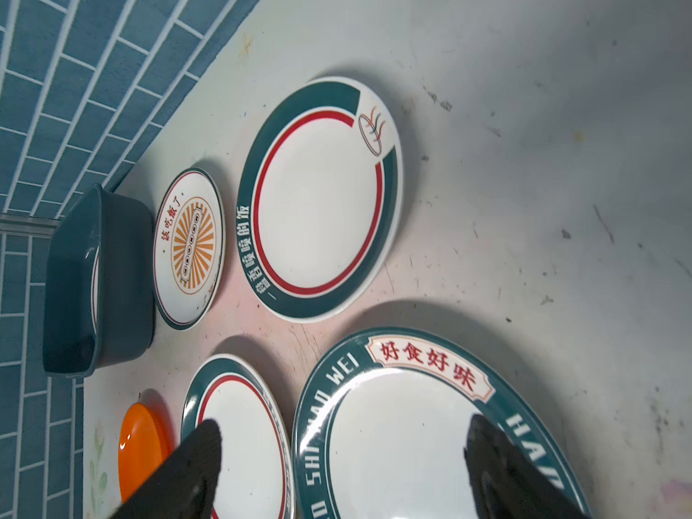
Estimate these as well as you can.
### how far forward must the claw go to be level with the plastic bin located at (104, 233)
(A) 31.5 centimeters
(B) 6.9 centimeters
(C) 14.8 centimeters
A

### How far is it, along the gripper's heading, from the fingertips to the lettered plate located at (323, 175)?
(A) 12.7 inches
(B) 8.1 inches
B

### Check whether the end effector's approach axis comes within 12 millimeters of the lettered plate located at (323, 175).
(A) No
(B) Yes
A

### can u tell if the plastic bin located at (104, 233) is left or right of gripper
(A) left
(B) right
A

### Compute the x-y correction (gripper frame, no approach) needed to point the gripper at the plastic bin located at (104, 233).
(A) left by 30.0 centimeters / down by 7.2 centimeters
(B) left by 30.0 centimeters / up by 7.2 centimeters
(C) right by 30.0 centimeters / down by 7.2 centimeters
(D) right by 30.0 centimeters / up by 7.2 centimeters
A

